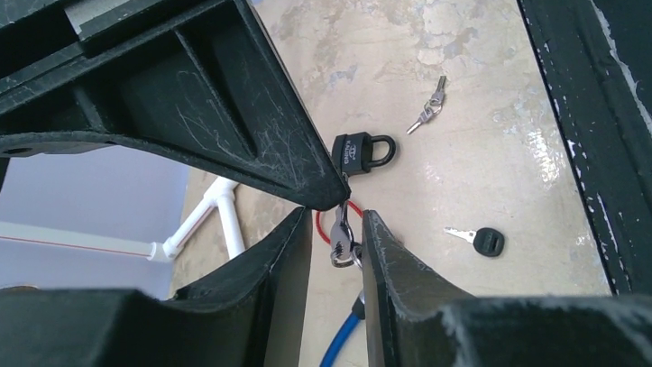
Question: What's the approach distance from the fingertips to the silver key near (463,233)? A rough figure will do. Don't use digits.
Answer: One hundred eighteen millimetres.

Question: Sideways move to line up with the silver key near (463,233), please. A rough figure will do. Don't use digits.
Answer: Right: one hundred sixteen millimetres.

